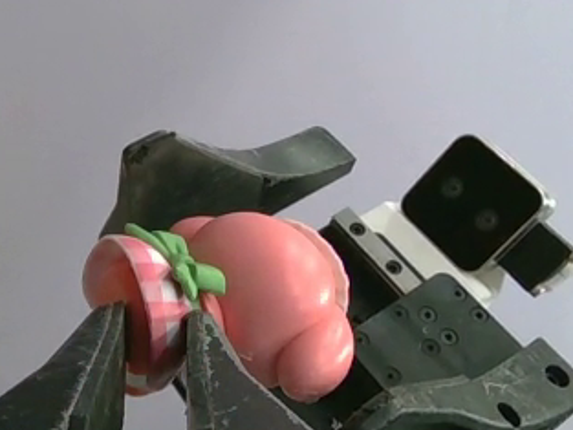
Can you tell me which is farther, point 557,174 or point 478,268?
point 557,174

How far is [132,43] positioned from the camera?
0.676 metres

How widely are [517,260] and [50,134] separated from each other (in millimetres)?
510

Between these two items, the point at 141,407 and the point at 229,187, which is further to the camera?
the point at 141,407

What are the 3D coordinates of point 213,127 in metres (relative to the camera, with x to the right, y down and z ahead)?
(-0.073, -0.086, 0.697)

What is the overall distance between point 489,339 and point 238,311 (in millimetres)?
122

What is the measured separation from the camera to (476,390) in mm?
211

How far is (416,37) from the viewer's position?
0.725 m

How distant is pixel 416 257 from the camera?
28.3 centimetres

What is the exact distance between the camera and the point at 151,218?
195mm

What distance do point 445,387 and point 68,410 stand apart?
0.129m

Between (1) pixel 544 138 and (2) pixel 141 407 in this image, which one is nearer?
(2) pixel 141 407

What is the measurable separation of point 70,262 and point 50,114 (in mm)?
146

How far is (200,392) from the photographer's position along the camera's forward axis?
103mm

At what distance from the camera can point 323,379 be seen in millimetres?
157

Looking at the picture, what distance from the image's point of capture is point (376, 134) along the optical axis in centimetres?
72.7

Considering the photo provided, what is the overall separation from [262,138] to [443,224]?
43.5cm

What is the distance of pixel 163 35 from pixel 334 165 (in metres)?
0.464

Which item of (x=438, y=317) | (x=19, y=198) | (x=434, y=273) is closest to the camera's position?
(x=438, y=317)

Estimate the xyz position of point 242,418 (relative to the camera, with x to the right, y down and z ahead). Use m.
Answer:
(-0.006, 0.026, 0.091)

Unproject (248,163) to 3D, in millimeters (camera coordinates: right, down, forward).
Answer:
(-13, -17, 233)

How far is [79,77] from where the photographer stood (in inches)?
26.38

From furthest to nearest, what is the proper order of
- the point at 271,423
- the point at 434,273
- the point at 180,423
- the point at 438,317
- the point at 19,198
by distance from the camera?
1. the point at 180,423
2. the point at 19,198
3. the point at 434,273
4. the point at 438,317
5. the point at 271,423
